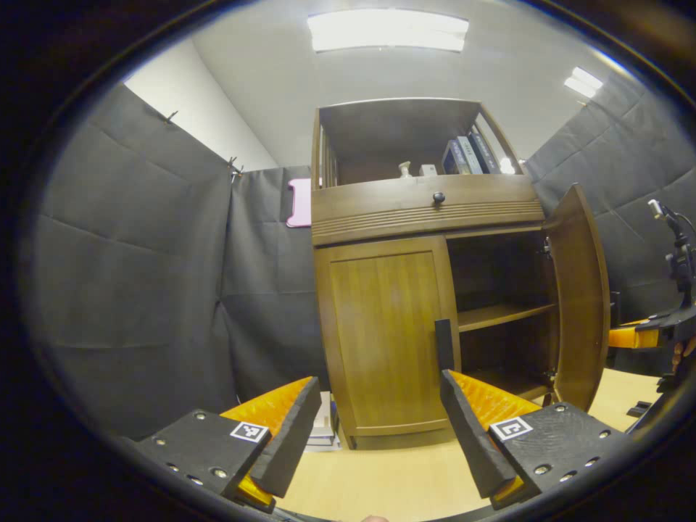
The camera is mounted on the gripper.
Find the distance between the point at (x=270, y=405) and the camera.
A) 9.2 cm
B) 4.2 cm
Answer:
A)
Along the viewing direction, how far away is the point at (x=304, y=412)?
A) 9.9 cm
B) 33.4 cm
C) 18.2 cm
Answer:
A)
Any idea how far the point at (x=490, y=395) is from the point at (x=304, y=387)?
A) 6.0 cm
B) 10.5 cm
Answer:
B)
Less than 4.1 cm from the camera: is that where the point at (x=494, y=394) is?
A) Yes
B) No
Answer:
B)
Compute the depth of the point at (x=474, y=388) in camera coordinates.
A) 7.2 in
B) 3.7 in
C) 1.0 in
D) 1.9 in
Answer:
B)
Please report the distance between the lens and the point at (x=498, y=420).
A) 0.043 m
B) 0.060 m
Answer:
B)
